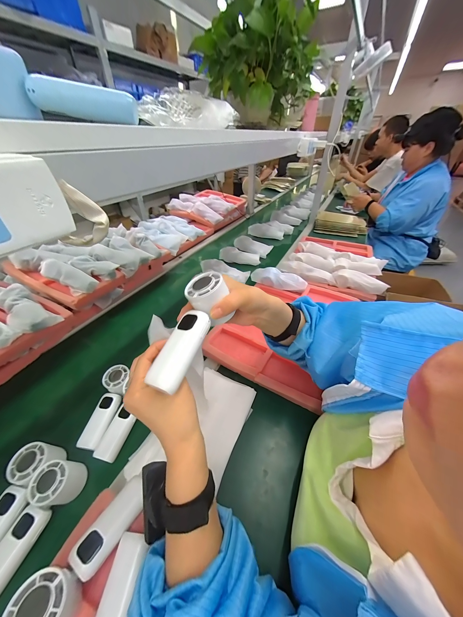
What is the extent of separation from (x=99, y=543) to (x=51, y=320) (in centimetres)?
45.6

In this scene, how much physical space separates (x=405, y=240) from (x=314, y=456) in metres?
1.49

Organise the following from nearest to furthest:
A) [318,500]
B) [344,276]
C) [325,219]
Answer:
[318,500], [344,276], [325,219]

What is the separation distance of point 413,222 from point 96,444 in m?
1.67

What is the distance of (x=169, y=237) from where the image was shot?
3.192 ft

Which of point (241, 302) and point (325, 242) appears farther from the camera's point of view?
point (325, 242)

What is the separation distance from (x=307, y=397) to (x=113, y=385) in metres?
0.41

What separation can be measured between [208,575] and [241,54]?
3.458 feet

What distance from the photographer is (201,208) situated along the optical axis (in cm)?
121.1

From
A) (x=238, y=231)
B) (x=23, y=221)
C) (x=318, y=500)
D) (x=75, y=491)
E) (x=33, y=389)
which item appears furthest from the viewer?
(x=238, y=231)

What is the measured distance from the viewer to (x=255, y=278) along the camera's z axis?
2.447 feet

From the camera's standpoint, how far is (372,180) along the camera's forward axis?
5.939ft

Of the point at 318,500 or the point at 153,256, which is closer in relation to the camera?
the point at 318,500

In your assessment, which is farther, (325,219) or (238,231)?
(238,231)

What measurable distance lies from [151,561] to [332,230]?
1.40 m

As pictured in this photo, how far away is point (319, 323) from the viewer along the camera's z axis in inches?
14.99

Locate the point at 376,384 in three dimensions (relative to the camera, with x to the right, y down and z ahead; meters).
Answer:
(0.141, 0.074, 0.204)

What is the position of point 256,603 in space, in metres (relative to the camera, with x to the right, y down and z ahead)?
(0.024, 0.281, 0.200)

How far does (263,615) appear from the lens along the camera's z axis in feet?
0.65

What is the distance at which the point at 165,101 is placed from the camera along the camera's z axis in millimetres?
522

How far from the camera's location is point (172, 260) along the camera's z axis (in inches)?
38.06

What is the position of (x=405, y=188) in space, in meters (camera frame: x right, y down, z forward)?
(0.970, -0.669, 1.168)

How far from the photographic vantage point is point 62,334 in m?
0.61
